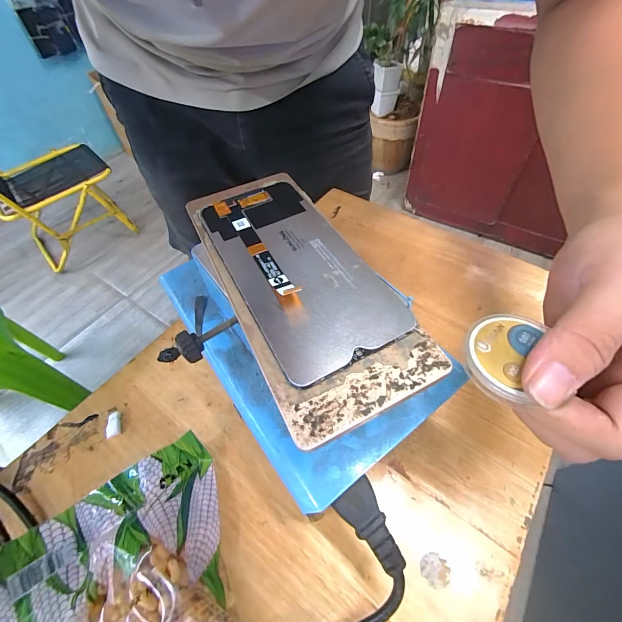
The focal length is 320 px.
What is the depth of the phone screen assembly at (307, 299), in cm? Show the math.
Edge pixels: (261, 179), (378, 414)
True span ≈ 15.1 cm
Span in pixels = √((378 - 261)² + (414 - 179)²) = 263 px
Depth = focal length × true span / span in pixels = 320 × 15.1 / 263 = 18.4 cm
